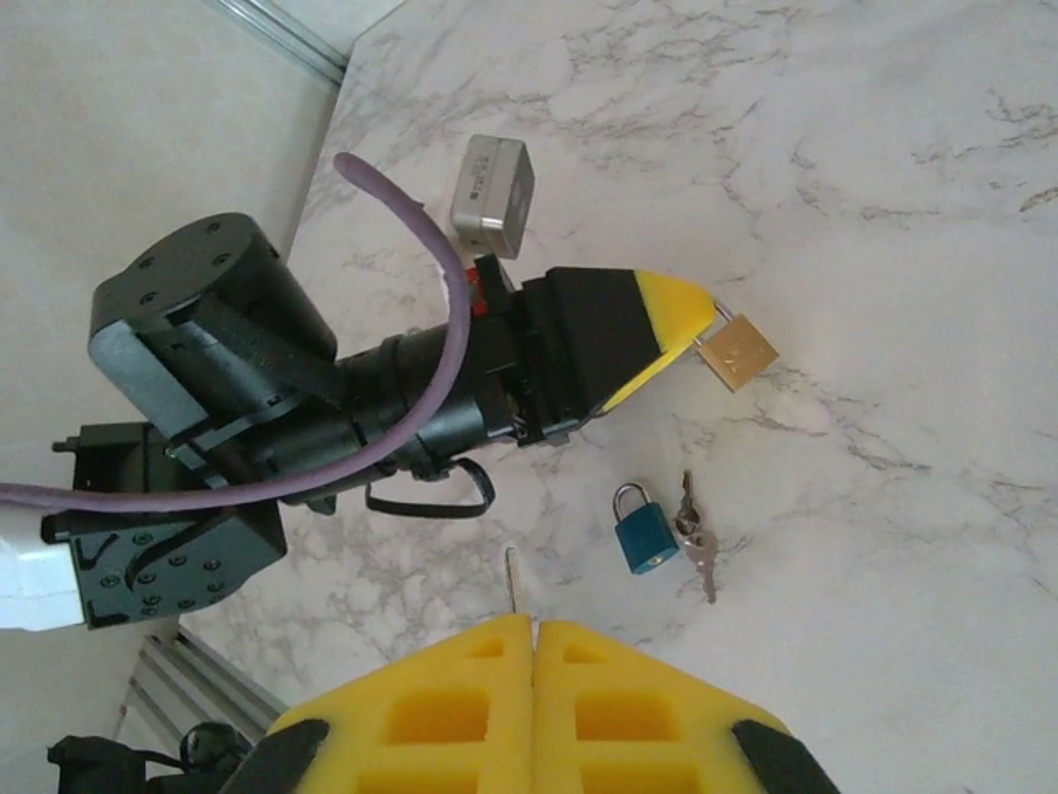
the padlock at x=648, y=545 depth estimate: 29 centimetres
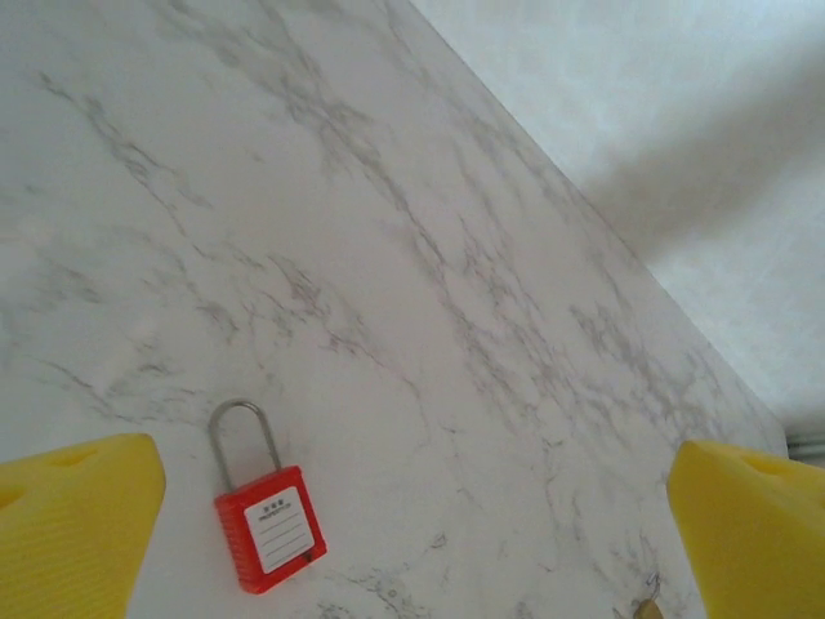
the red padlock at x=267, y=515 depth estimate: 23 centimetres
